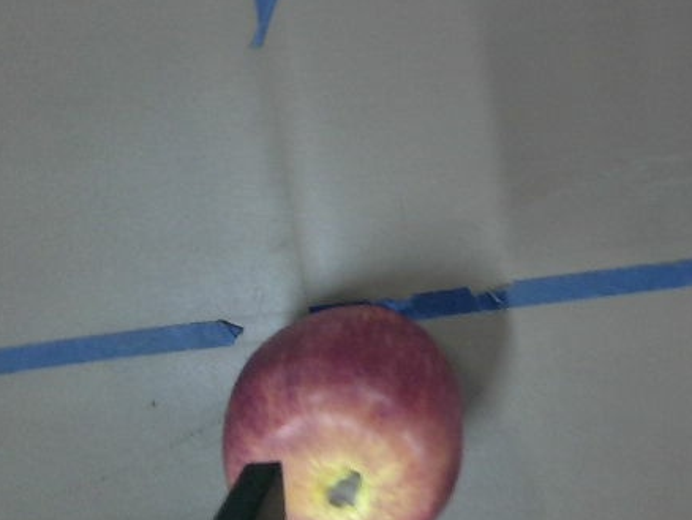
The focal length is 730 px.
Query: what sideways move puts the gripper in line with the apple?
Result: left: 4.0 centimetres
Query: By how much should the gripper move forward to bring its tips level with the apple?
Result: 4.6 centimetres
